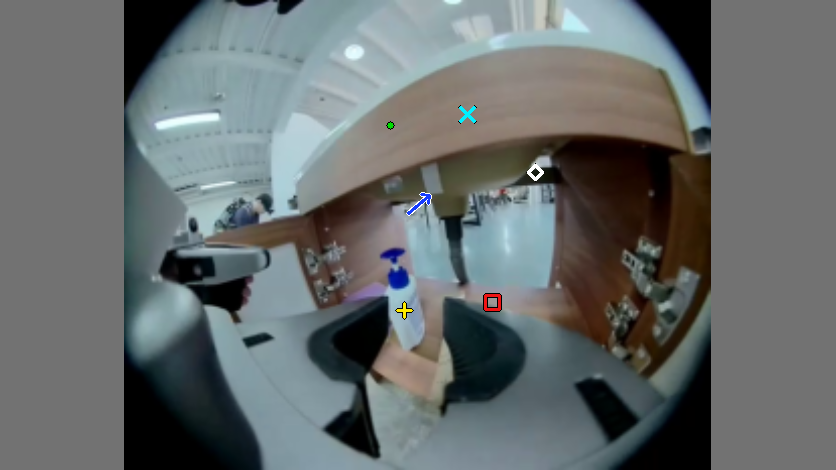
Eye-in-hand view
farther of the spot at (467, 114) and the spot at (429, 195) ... The spot at (429, 195).
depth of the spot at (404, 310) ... 7.1 inches.
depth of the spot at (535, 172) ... 11.3 inches.
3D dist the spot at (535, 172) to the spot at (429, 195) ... 12.5 inches.
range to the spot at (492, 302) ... 10.4 inches.
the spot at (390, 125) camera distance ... 3.9 inches.
